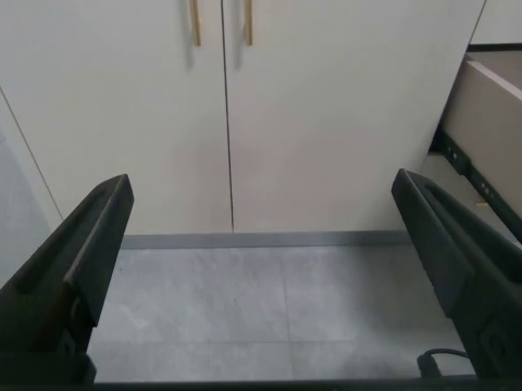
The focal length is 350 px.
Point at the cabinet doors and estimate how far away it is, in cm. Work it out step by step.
Pixel: (326, 98)
Endpoints: (228, 116), (438, 116)
Size in the image = 438 - 228 = 210 px
Physical size ~ 41.3 cm
Distance = focal length * physical size / size in the image = 350 * 41.3 / 210 = 68.8 cm
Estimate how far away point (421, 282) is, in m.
0.913
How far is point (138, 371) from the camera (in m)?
0.765
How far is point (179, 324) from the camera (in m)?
0.849
